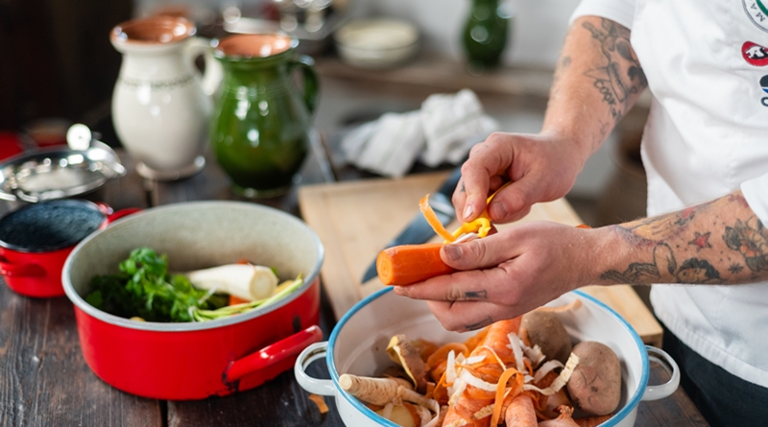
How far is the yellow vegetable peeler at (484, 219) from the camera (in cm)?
90.3
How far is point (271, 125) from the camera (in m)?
1.41
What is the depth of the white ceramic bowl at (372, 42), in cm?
306.4
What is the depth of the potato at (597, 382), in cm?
81.7
